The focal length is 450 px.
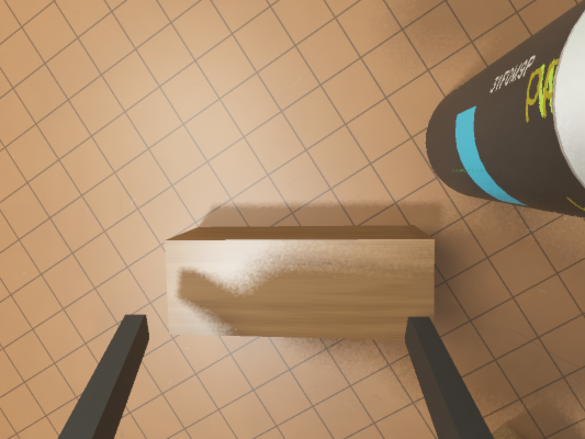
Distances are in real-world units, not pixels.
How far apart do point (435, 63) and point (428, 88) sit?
1.2 centimetres

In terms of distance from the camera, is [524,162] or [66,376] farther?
[66,376]

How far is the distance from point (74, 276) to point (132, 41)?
0.413 ft

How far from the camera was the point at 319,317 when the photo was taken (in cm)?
18.2

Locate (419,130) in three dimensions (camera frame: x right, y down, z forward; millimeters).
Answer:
(59, -42, 214)

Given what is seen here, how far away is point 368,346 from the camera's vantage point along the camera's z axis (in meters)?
0.227

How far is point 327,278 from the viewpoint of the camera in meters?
0.180

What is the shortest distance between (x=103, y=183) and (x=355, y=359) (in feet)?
0.513

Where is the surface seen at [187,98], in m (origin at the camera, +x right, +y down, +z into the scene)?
(-0.052, -0.060, 0.223)

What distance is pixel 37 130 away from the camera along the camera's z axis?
23.3 cm

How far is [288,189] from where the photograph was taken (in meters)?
0.223

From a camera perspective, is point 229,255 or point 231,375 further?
point 231,375

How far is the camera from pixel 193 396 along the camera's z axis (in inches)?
9.43

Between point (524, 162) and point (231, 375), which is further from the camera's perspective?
point (231, 375)

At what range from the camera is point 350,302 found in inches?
7.09

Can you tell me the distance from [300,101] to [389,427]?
16.7 cm

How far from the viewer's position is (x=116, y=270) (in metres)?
0.236
